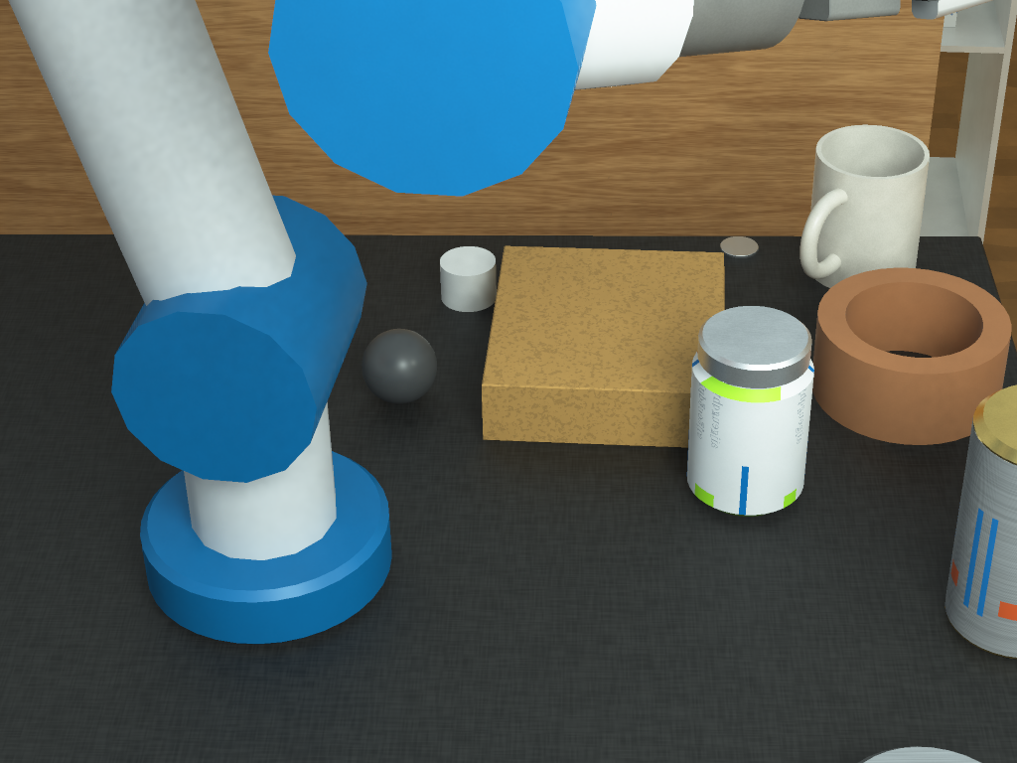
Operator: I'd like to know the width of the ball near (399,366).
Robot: 42 mm
